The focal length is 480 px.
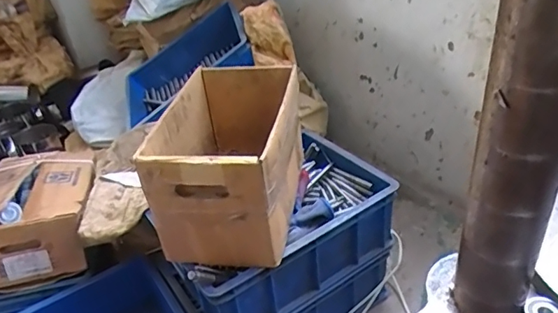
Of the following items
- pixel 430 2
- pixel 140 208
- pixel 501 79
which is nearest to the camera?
pixel 501 79

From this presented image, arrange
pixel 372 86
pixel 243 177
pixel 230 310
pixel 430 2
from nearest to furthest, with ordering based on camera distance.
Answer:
1. pixel 243 177
2. pixel 230 310
3. pixel 430 2
4. pixel 372 86

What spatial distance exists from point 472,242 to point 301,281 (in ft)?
1.492

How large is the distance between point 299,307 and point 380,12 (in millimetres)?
734

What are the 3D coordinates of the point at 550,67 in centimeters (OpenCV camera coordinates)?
(17.4, -5.7, 30.7)

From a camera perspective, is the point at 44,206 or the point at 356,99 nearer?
the point at 44,206

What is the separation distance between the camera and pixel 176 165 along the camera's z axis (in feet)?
2.155

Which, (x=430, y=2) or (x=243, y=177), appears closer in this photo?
(x=243, y=177)

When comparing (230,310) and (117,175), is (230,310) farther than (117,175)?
No

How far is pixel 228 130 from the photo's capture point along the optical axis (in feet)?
3.150

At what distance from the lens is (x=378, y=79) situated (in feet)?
4.199

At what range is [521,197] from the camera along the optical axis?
370 mm

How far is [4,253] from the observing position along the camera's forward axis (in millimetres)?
885

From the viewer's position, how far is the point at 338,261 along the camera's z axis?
0.863 meters

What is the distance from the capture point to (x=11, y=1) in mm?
1583

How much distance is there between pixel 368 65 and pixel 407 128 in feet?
0.649

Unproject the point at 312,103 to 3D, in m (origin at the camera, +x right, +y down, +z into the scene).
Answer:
(0.090, -0.143, 1.302)

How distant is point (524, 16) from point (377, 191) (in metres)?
0.600

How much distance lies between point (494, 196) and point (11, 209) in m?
0.838

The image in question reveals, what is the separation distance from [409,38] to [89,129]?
902mm

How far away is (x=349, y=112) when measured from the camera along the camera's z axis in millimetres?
1440

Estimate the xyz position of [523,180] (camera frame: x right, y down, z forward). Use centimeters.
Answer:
(18.4, 1.8, 36.2)

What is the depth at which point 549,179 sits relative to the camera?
0.365 m
